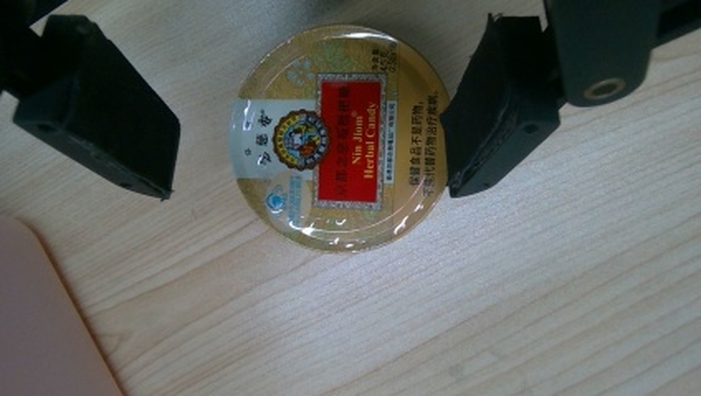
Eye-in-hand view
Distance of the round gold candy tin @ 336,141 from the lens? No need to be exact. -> 107mm or so.
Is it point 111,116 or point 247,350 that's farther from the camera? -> Point 247,350, I'd say.
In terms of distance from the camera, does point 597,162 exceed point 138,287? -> no
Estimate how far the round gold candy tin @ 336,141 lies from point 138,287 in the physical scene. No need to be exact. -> Close to 103mm.
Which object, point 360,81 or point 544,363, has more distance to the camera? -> My answer is point 544,363.
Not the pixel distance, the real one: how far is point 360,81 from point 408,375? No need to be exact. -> About 105mm apart.
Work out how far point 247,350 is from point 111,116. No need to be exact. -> 101mm
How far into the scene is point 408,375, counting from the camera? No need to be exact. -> Approximately 132mm.
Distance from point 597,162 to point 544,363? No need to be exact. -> approx 73mm
